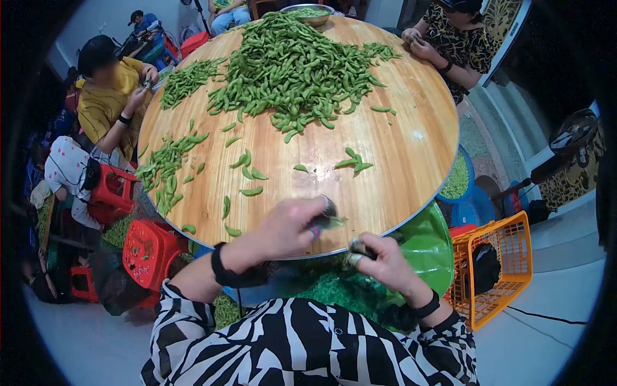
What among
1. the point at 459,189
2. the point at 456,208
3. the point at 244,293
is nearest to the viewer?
the point at 244,293

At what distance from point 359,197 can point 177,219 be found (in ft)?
1.360

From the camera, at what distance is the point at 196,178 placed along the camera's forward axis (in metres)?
0.414

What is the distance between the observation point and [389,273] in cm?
25.8

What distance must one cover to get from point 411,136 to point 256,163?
38.7 cm

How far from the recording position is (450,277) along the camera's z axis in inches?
15.19

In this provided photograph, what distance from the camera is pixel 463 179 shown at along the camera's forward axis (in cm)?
76.6

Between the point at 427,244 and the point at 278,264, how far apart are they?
1.294ft

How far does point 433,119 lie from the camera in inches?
17.75

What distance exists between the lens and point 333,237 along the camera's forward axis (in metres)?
0.372

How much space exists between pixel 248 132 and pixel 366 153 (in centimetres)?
28.7

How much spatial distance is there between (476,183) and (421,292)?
1.563m

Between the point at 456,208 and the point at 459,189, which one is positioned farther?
the point at 456,208

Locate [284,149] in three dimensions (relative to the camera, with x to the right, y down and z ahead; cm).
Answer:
(-5.9, -11.7, 42.9)

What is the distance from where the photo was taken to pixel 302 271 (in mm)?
475

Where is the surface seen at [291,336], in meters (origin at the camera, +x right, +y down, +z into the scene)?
(-0.022, 0.162, 0.196)

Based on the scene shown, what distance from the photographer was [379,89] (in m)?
0.479

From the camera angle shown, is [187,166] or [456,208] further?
[456,208]

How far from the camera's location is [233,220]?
15.17 inches

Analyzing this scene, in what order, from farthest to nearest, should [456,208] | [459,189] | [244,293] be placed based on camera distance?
[456,208] > [459,189] > [244,293]

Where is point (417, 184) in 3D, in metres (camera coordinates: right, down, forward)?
(0.245, -0.039, 0.403)

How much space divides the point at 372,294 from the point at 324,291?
140mm

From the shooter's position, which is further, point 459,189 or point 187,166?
point 459,189
